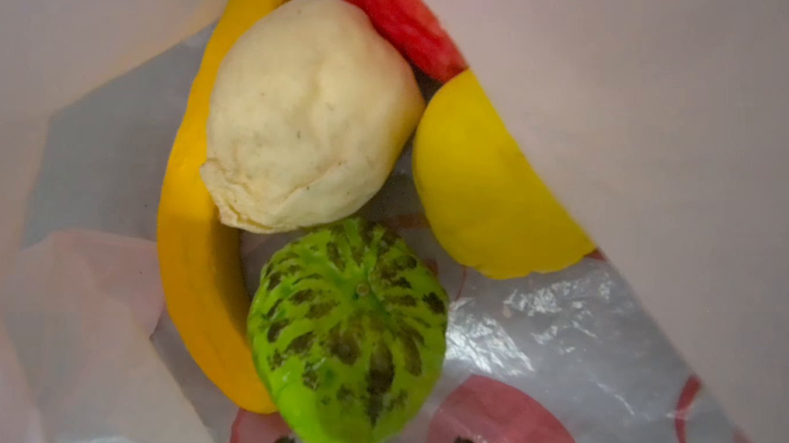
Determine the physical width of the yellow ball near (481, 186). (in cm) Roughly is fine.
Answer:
3 cm or so.
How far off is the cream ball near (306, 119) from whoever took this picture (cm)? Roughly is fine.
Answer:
Approximately 11 cm.
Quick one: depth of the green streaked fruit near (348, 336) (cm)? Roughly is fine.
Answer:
The green streaked fruit near (348, 336) sits about 11 cm away.
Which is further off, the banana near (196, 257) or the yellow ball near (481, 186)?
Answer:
I'd go with the banana.
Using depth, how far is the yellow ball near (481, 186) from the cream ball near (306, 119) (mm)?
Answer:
I get 54 mm.
